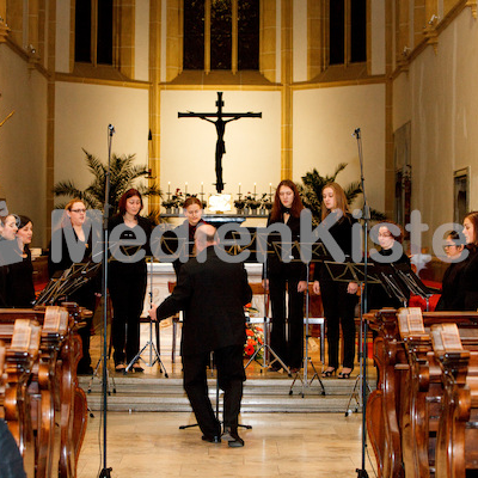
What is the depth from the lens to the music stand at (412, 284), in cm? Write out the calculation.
Edges: (393, 265), (430, 302)
Actual span across the view ≈ 32.0 cm
Span in the image = sqrt((430 - 393)^2 + (302 - 265)^2) = 52 px
Focal length ≈ 840 px
Distance from the camera = focal length * actual span / span in the image = 840 * 32.0 / 52 = 516.9 cm
